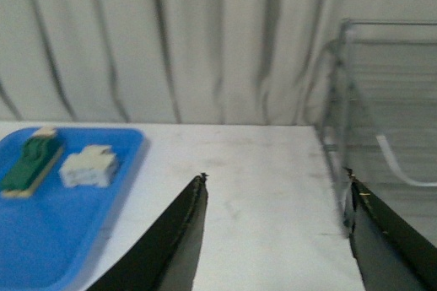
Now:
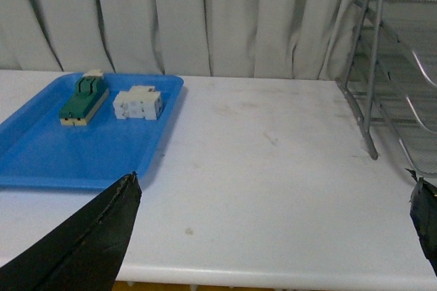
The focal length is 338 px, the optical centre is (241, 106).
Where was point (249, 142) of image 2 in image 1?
[207, 215]
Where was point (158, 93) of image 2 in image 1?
[111, 155]
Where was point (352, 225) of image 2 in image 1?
out of view
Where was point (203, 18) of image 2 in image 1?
[163, 67]
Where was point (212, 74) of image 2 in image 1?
[179, 121]
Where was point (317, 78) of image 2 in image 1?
[294, 123]
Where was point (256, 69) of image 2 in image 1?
[225, 116]
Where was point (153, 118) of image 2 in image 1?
[106, 185]
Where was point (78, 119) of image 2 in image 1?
[21, 190]
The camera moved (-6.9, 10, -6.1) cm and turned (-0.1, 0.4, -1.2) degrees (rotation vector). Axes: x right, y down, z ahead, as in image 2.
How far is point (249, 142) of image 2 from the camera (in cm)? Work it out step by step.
Same point in image 1: (207, 215)
Lens distortion: small
With the camera's turn undone = (207, 215) rotated by (0.1, -0.4, 1.2) degrees = (202, 214)
Parallax in y = 214 - 142 = 72 px
Pixels from centre = 214 - 106 = 108 px
Depth = (focal length · move down - pixels from centre · move ahead) / parallax = (338 · 10 - 108 · (-6.1)) / 72 = (3380 - (-658.8)) / 72 = 4038.8 / 72 = 56.1 cm
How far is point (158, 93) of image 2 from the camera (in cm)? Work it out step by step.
Same point in image 1: (111, 155)
Lens distortion: small
With the camera's turn undone = (111, 155) rotated by (0.1, -0.4, 1.2) degrees = (107, 152)
Parallax in y = 152 - 93 = 59 px
Pixels from centre = 152 - 106 = 46 px
Depth = (focal length · move down - pixels from centre · move ahead) / parallax = (338 · 10 - 46 · (-6.1)) / 59 = (3380 - (-280.6)) / 59 = 3660.6 / 59 = 62.0 cm
